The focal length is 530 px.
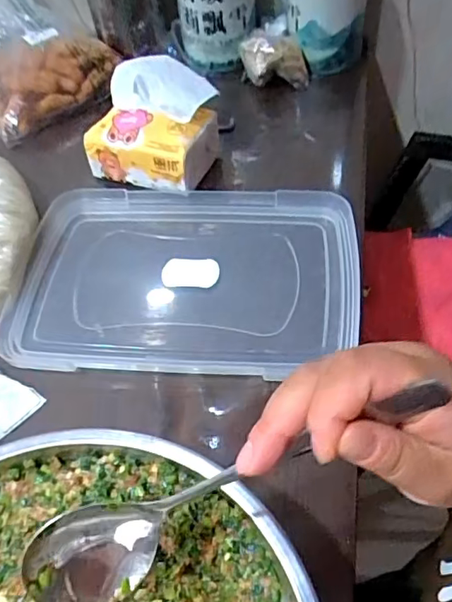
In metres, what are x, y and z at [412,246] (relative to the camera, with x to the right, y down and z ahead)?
(0.263, -0.075, 0.752)

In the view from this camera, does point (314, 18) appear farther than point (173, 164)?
Yes

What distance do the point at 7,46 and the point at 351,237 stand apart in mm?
531

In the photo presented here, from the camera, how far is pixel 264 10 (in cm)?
73.7

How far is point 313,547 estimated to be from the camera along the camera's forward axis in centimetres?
35.8

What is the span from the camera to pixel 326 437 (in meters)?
0.199

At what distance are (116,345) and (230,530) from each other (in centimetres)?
21.7

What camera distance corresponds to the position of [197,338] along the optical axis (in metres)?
0.456

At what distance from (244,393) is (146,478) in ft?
0.449

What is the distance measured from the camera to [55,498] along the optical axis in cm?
31.4

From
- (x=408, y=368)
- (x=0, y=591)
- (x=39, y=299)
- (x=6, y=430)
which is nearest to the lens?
(x=408, y=368)

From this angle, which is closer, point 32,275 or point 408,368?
point 408,368

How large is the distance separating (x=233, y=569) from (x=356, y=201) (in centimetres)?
41.6

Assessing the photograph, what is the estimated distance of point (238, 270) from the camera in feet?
1.662

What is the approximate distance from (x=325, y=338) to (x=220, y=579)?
22.5cm

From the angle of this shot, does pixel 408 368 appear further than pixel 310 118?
No

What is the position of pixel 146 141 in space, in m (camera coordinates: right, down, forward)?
(-0.078, -0.157, 0.551)

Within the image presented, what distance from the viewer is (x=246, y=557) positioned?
0.924 feet

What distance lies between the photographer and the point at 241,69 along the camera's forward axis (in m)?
0.731

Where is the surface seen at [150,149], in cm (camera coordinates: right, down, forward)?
(-7.5, -15.0, 55.3)

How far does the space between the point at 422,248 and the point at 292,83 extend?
286 millimetres

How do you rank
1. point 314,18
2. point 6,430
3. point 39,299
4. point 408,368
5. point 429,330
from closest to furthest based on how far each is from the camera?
point 408,368
point 6,430
point 39,299
point 314,18
point 429,330

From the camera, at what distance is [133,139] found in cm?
56.0
